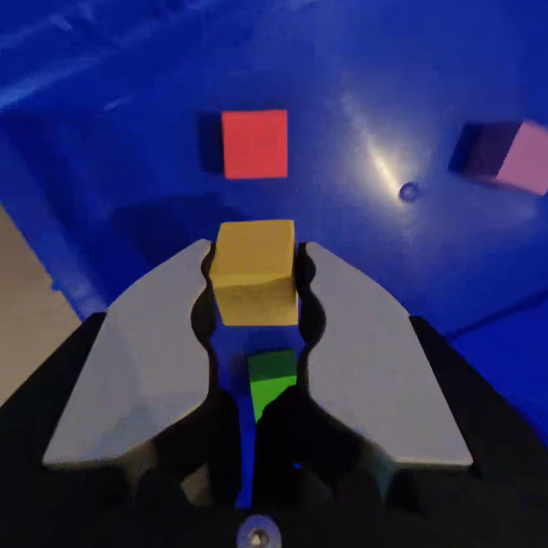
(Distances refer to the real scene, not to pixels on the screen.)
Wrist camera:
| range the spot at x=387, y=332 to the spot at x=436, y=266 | 13.3 cm |
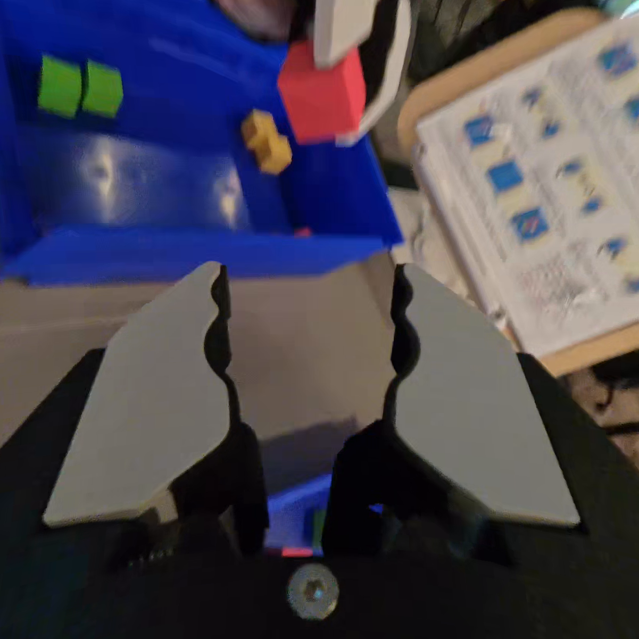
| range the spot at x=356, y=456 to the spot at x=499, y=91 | 40.2 cm |
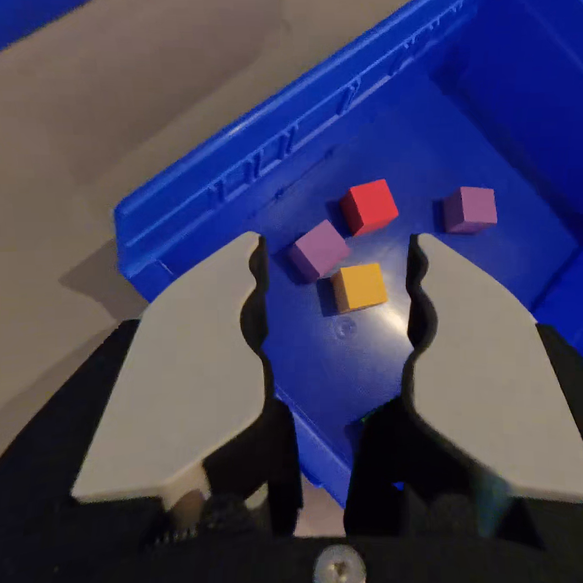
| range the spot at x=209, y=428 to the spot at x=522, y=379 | 5.5 cm |
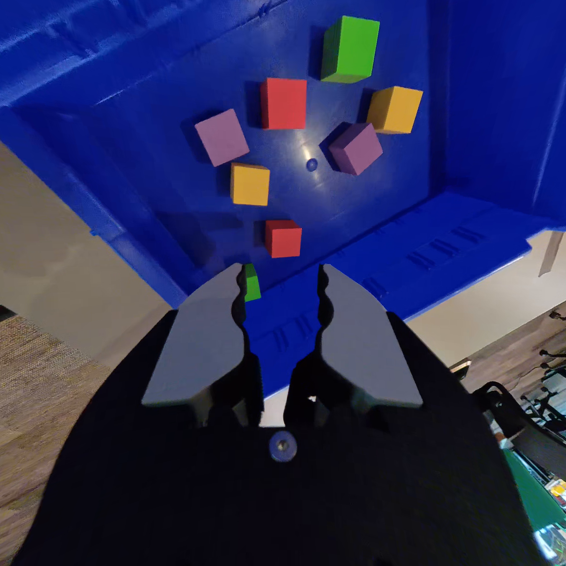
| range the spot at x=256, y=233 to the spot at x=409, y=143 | 15.9 cm |
